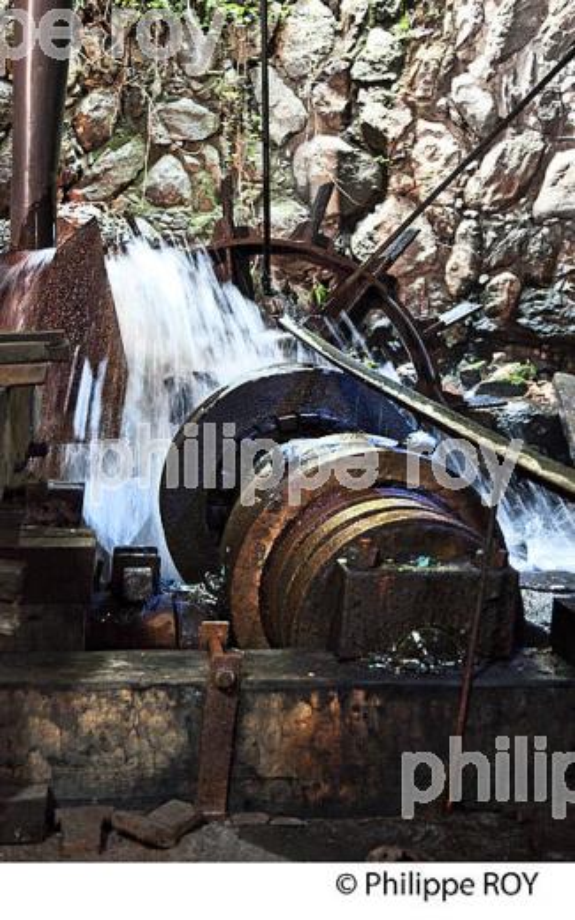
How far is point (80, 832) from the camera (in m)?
2.94
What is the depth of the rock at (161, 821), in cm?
299.6
